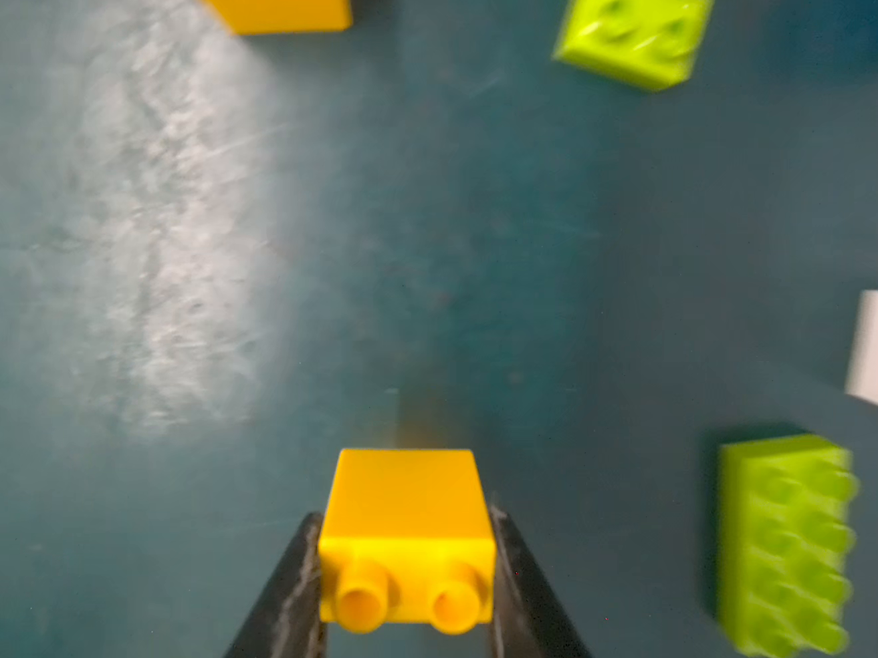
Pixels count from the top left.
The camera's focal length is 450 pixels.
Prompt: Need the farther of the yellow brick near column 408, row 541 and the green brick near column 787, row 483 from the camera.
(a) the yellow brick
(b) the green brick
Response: b

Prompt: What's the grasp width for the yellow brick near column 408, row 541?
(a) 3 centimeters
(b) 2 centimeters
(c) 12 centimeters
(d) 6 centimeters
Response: a

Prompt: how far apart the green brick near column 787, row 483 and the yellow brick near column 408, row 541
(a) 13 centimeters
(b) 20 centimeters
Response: a

